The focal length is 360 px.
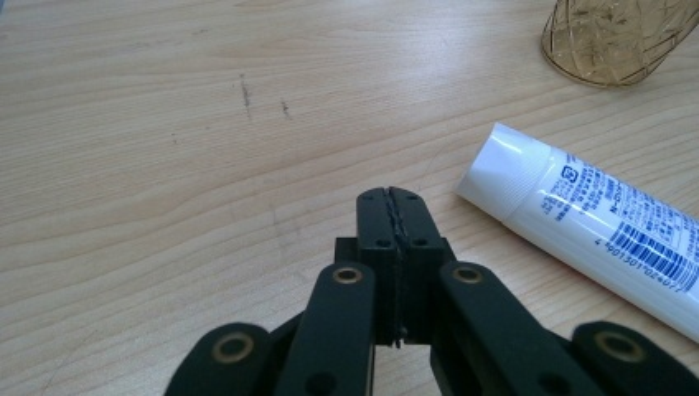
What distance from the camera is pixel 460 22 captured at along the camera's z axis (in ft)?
0.849

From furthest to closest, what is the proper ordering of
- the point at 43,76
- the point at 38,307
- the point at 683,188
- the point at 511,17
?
the point at 511,17 > the point at 43,76 > the point at 683,188 > the point at 38,307

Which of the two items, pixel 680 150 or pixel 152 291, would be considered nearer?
pixel 152 291

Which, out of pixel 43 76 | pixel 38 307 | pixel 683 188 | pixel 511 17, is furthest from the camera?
pixel 511 17

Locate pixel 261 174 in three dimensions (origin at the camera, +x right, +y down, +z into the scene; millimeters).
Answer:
(-46, -12, 184)

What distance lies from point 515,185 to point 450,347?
0.304ft

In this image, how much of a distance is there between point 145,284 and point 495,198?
0.153 meters

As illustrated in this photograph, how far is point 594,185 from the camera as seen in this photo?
13.8 cm

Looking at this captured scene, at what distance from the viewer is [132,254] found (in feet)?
0.525

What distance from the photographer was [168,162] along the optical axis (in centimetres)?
18.7

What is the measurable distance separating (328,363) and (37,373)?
0.149 m

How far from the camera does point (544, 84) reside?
22.4 cm

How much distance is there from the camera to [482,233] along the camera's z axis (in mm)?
168

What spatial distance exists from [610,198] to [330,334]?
13.3cm

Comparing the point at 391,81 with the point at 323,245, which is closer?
the point at 323,245

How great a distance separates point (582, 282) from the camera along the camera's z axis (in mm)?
156

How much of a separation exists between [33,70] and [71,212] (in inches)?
4.73

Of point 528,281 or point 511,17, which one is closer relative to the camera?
point 528,281

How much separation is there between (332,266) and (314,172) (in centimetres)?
11.4

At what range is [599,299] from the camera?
15.2 cm

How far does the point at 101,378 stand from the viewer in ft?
0.438

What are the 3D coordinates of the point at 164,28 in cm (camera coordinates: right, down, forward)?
(-13.0, -11.9, 24.8)

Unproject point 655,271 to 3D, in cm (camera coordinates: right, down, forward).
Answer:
(11.4, 2.7, 13.2)
